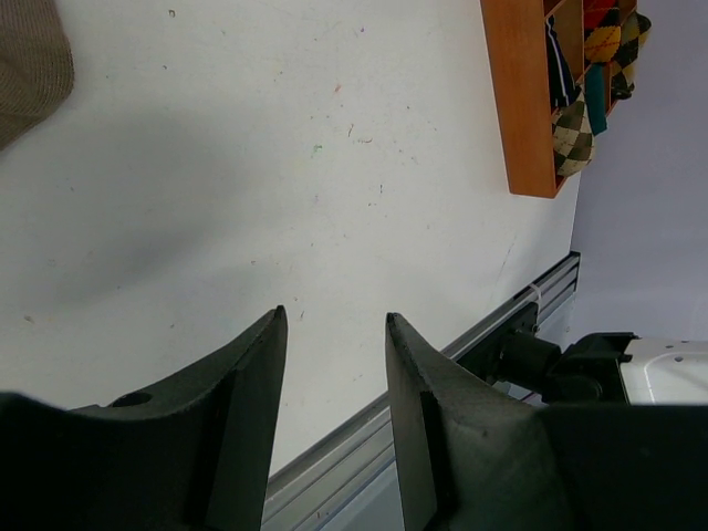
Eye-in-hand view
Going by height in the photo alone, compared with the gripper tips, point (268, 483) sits lower.
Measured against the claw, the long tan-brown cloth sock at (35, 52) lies left.
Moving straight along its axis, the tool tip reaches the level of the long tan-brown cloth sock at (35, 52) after 6.0 cm.
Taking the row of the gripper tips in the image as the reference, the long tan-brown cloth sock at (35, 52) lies above it.
